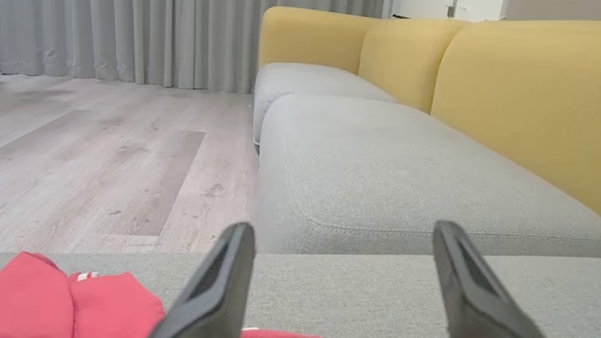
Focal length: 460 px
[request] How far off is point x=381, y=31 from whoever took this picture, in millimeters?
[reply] 2404 mm
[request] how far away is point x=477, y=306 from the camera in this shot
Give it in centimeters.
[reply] 7.4 cm
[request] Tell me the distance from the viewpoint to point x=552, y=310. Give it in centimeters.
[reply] 35.3 cm
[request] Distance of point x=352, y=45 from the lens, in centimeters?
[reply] 274.5 cm
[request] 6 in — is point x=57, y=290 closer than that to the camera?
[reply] no
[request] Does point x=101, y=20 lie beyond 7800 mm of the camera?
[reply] no
